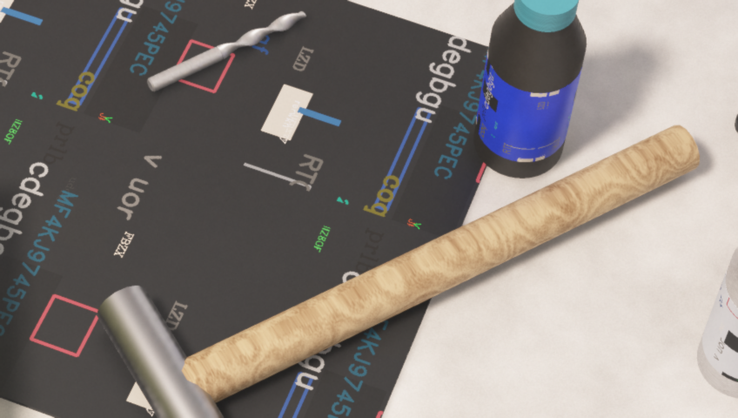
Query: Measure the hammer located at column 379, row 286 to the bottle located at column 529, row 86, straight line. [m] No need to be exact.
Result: 0.12 metres
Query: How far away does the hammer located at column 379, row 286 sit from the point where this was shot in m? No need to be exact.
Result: 1.02 metres
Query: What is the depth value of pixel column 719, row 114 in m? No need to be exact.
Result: 1.12 metres
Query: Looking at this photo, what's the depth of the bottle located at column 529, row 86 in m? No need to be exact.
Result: 1.02 metres
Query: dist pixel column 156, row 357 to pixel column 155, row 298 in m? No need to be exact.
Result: 0.05 metres
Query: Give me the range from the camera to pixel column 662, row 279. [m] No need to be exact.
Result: 1.06 metres
